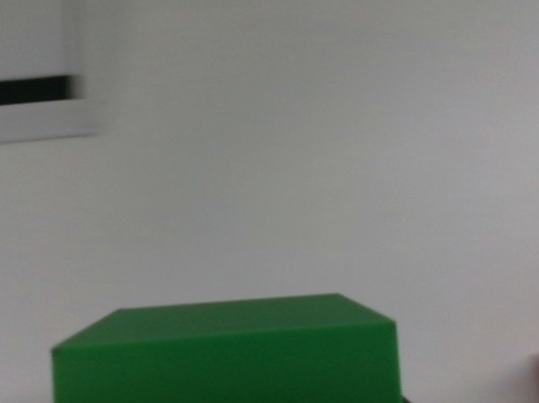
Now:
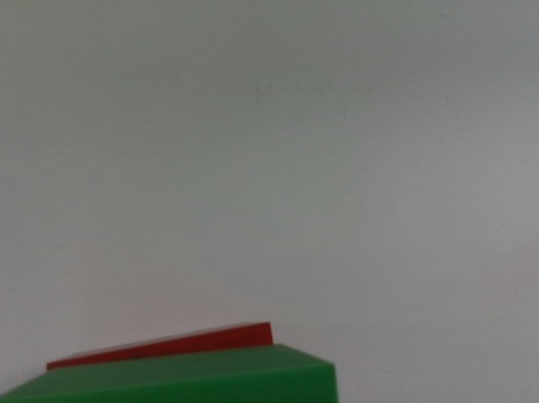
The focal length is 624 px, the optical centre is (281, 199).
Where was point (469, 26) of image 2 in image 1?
out of view
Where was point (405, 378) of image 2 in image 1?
out of view
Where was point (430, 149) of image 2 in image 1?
out of view
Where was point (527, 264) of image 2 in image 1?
out of view
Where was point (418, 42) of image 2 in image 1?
out of view
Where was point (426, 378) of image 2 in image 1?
out of view
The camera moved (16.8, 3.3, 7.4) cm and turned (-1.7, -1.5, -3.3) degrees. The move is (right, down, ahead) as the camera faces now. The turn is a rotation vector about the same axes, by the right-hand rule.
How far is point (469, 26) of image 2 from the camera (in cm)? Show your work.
Same point in image 1: out of view, so can't triangulate
Depth by eye ~ 18.4 cm
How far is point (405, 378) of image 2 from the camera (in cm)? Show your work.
Same point in image 1: out of view, so can't triangulate
Depth by eye ~ 18.3 cm
